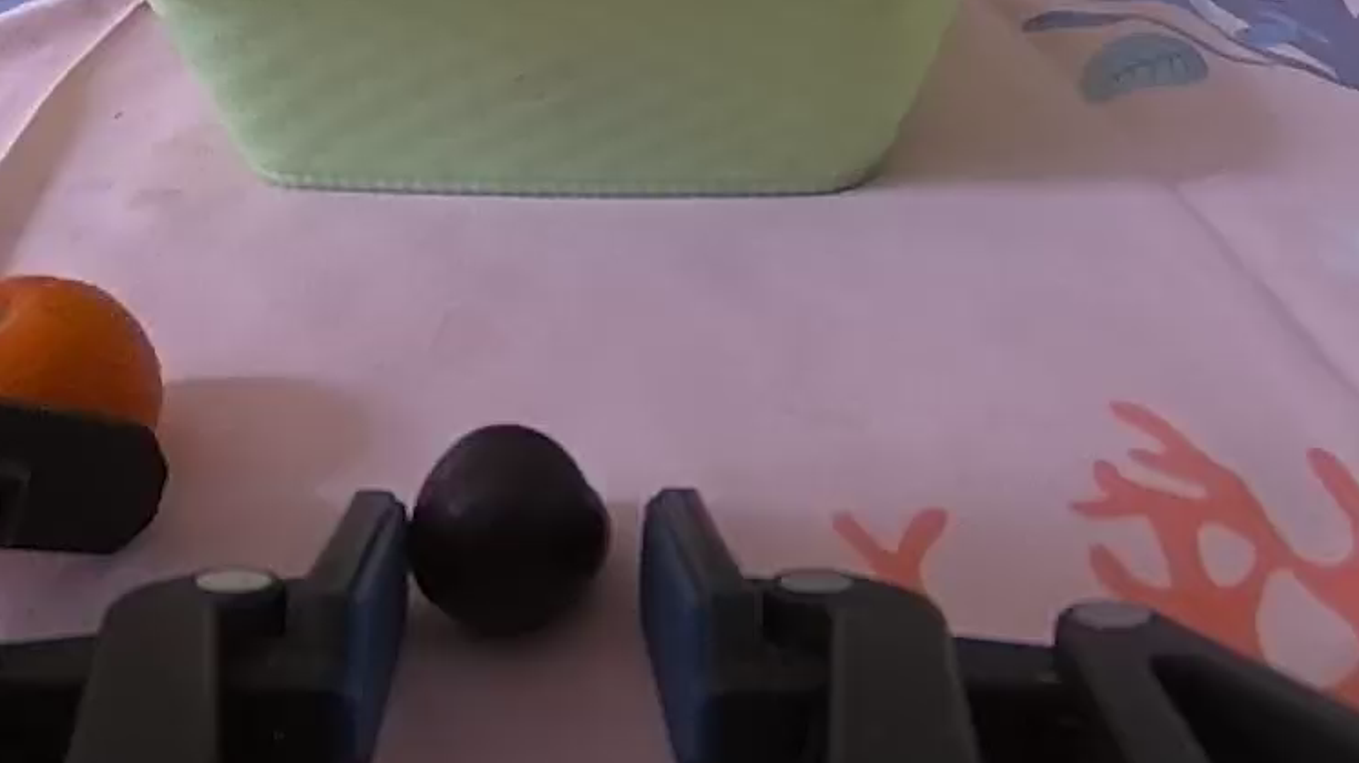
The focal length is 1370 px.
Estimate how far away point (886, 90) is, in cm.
23.6
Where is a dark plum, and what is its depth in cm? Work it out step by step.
Position in the image: (509, 530)
Endpoints: (434, 605), (576, 464)
Apparent size = √((576 − 434)² + (605 − 464)²) = 200 px
Real size ≈ 2.2 cm
Depth = focal length × real size / apparent size = 1370 × 2.2 / 200 = 15.1 cm
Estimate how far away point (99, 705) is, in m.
0.075
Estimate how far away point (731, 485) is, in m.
0.180
